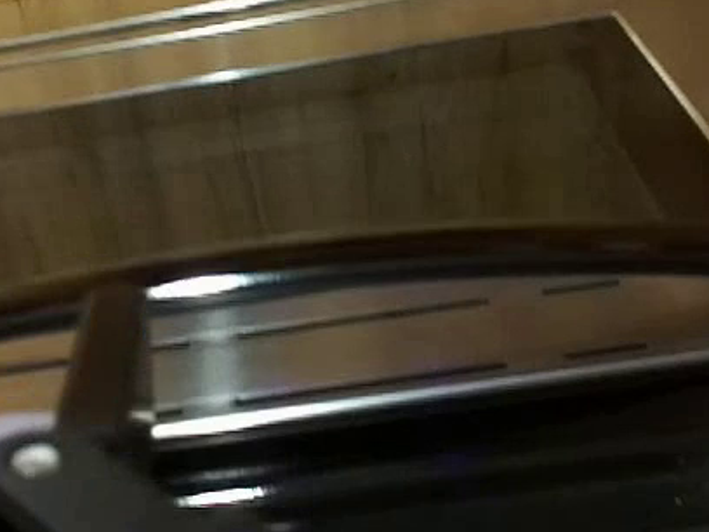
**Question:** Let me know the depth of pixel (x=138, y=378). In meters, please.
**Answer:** 0.136m.

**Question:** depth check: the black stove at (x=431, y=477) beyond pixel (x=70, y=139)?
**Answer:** No.

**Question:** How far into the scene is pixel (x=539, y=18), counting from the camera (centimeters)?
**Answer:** 101.9cm.

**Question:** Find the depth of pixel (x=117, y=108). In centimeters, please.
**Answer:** 98.7cm.

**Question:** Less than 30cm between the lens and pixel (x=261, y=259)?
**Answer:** No.

